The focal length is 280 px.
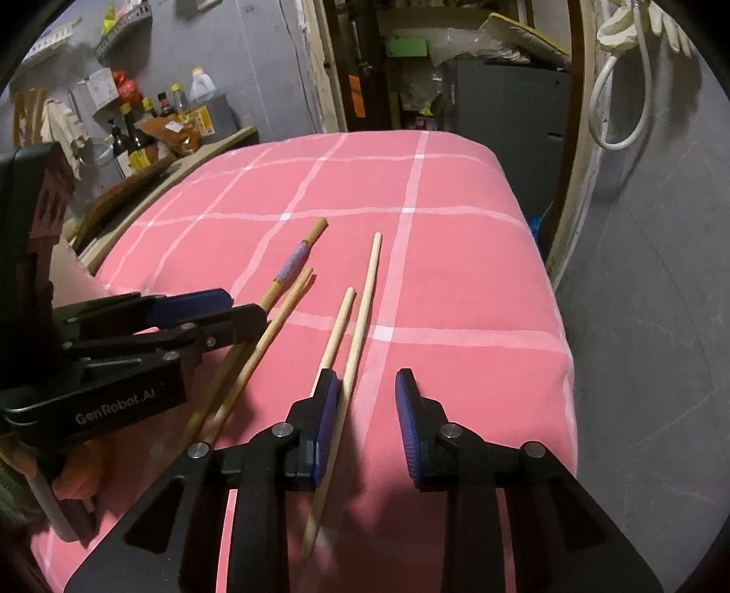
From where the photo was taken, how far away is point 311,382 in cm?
13.2

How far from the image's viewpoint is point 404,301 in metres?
0.156

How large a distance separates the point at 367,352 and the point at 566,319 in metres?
1.046

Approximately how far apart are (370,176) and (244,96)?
2.241ft

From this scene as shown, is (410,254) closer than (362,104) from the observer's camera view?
Yes

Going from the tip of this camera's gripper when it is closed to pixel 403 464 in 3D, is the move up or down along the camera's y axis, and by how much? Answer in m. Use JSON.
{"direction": "down", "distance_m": 0.028}

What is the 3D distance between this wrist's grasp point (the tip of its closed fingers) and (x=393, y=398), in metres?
0.016

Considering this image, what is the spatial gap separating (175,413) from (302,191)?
0.218 metres

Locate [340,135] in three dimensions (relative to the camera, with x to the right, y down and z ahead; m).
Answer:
(-0.031, -0.240, 0.345)

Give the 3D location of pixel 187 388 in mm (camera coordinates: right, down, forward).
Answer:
(-67, 32, 89)

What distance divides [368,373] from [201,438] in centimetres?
9.6

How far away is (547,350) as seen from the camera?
0.121 metres

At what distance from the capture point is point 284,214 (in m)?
0.233

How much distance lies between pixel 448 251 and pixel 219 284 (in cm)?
16.4

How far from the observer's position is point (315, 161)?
0.952 ft

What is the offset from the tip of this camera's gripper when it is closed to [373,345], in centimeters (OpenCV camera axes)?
(0.5, -1.5, 1.3)

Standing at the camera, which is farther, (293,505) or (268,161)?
(268,161)

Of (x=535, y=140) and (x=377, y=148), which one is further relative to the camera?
(x=535, y=140)

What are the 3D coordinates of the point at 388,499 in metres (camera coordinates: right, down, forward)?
(0.011, 0.077, 0.091)

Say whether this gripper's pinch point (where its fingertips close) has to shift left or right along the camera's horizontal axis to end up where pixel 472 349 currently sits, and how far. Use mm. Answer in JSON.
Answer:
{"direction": "right", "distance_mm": 53}

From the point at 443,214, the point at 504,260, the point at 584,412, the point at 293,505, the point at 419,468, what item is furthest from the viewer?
the point at 584,412

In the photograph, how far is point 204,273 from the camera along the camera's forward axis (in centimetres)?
20.1

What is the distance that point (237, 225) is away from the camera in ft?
0.771

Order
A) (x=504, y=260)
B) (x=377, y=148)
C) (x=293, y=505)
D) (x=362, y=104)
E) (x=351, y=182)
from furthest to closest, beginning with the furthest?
(x=362, y=104)
(x=377, y=148)
(x=351, y=182)
(x=504, y=260)
(x=293, y=505)

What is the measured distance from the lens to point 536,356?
12.0 centimetres

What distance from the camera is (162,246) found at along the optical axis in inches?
9.36

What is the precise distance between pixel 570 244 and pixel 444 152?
0.729m
